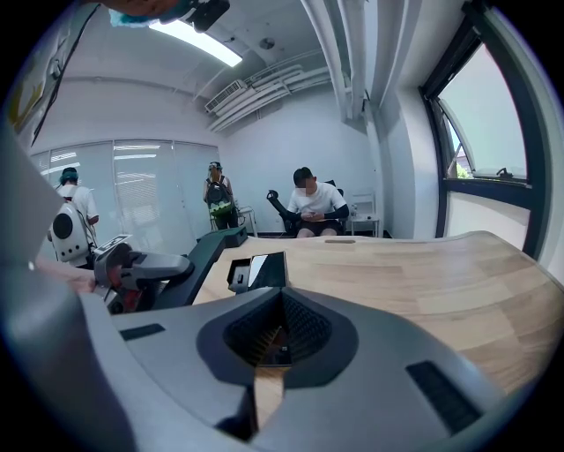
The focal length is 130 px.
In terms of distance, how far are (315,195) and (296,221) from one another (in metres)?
0.346

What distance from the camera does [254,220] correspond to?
8.853ft

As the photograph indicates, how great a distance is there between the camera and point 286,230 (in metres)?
2.177

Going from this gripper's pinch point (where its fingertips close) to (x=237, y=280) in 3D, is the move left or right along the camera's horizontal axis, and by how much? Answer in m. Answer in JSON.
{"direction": "left", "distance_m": 0.077}

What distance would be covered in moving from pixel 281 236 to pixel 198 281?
263.7 centimetres

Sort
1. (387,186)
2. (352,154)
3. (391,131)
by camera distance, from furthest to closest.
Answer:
(352,154) → (387,186) → (391,131)

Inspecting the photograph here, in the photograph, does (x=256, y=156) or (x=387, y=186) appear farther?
(x=256, y=156)

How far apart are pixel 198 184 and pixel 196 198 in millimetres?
287

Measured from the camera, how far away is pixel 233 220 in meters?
2.003

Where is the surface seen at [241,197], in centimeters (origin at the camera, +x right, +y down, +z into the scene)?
(-96.0, -61.2, 308.5)

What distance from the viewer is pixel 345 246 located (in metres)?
0.437

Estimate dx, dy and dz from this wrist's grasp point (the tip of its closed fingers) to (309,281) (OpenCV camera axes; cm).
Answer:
(7.6, 8.8, 19.8)

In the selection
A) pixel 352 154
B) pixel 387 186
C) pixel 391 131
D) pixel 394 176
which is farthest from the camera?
pixel 352 154

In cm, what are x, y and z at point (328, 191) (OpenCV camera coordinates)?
(45.1, -30.5, 122.4)

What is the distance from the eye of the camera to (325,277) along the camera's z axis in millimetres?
304

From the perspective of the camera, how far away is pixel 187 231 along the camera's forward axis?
90.23 inches

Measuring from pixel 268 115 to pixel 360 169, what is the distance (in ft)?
6.837

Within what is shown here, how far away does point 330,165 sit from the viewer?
2.068 m

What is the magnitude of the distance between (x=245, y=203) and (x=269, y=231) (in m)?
0.874

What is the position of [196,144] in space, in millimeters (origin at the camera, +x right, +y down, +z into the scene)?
(-1833, -1692, 2348)

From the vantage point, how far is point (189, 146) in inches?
87.20

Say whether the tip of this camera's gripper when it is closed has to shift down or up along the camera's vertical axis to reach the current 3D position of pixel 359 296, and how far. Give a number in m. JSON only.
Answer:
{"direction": "down", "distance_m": 0.093}

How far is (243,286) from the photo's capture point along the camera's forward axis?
0.225 meters

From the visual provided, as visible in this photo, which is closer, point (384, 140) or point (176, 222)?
point (384, 140)

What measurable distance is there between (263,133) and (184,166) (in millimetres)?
1730

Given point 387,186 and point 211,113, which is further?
point 211,113

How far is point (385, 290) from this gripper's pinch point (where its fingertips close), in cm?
26.1
